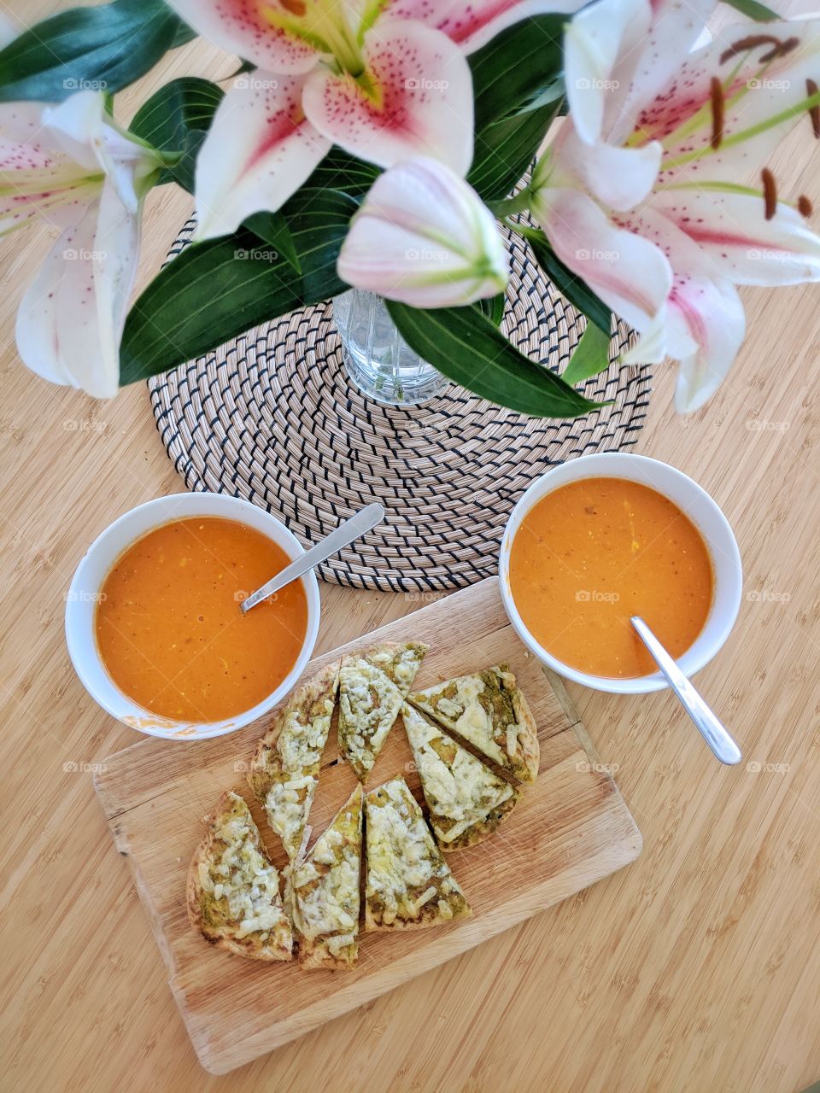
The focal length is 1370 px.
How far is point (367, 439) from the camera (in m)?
0.925
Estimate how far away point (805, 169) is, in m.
0.991
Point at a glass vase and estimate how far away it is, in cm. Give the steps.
Pixel: (382, 353)
Endpoints: (336, 296), (418, 402)
Size in pixels = √((418 − 336)² + (402 − 296)²) = 134 px
Actual size ≈ 8.6 cm
Distance from the camera = focal length × actual size / size in pixels = 1370 × 8.6 / 134 = 87.9 cm
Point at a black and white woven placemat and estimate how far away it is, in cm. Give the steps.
Pixel: (376, 448)
Endpoints: (162, 440), (635, 435)
Size in pixels = √((635 − 162)² + (440 − 435)²) = 473 px
Actual size ≈ 31.8 cm
Distance from the camera = focal length × actual size / size in pixels = 1370 × 31.8 / 473 = 92.1 cm
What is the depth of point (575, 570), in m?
0.866
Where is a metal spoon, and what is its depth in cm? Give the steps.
Pixel: (690, 698)
Endpoints: (632, 616), (735, 763)
Size in pixels = √((735 − 632)² + (763 − 616)²) = 179 px
Actual size ≈ 11.1 cm
Distance from the camera = focal length × actual size / size in pixels = 1370 × 11.1 / 179 = 85.0 cm
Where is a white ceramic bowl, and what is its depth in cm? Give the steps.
Pixel: (98, 574)
Endpoints: (109, 711), (237, 498)
Size in pixels = √((237 − 109)² + (711 − 498)²) = 249 px
Actual size ≈ 15.3 cm
Distance from the camera = focal length × actual size / size in pixels = 1370 × 15.3 / 249 = 84.2 cm
